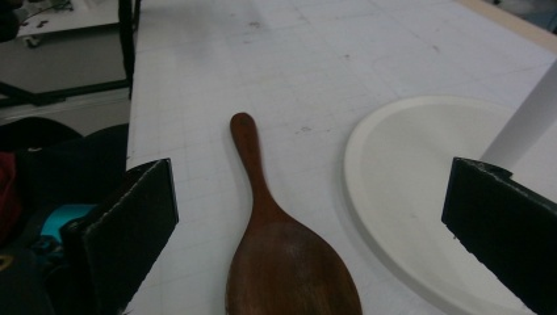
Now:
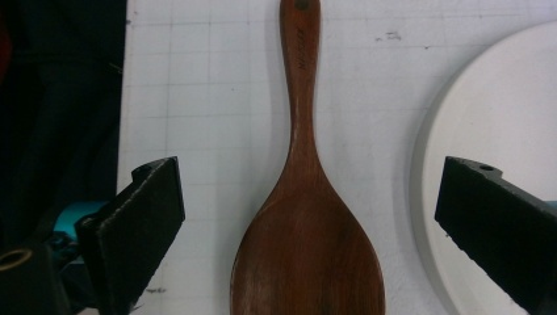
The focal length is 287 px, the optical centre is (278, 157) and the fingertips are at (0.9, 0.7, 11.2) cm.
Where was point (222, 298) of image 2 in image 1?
out of view
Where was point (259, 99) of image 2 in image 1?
[226, 180]
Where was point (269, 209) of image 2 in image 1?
[246, 240]
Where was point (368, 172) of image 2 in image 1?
[315, 207]
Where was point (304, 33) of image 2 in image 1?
[248, 135]
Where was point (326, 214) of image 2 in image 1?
[294, 235]
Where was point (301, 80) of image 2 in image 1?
[251, 158]
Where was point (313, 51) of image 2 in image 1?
[256, 143]
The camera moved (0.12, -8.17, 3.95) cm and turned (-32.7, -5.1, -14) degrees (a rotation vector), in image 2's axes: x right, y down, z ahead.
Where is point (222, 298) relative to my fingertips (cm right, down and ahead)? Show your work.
In image 1: out of view, so can't triangulate
Depth by eye: about 14.7 cm
Right of the camera = (x - centre x) * depth / focal length = (222 - 278) * 14.7 / 287 = -2.9 cm
Down from the camera = (y - centre y) * depth / focal length = (298 - 157) * 14.7 / 287 = 7.2 cm
From the fingertips = (right, down, depth) - fingertips = (-2.9, 7.2, 14.7) - (0.9, 0.7, 11.2) = (-3.8, 6.5, 3.5) cm
Is that point where the fingertips would close? no
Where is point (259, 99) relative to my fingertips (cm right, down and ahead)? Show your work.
In image 1: (226, 180)
Lens distortion: small
Corrected for the turn = (226, 180) rotated by (32.7, 5.1, 14) degrees = (265, -6)
Shift in y = -6 - 99 = -105 px
Pixels from centre = -6 - 157 = -163 px
Depth = (focal length * move down - pixels from centre * move ahead) / shift = (287 * (-8.17) - (-163) * 3.95) / (-105) = (-2344.79 - (-643.85)) / (-105) = -1700.94 / (-105) = 16.2 cm
Right of the camera = (x - centre x) * depth / focal length = (259 - 278) * 16.2 / 287 = -1.1 cm
Down from the camera = (y - centre y) * depth / focal length = (99 - 157) * 16.2 / 287 = -3.3 cm
From the fingertips = (right, down, depth) - fingertips = (-1.1, -3.3, 16.2) - (0.9, 0.7, 11.2) = (-2.0, -4.0, 5.0) cm
Is that point where the fingertips would close? no
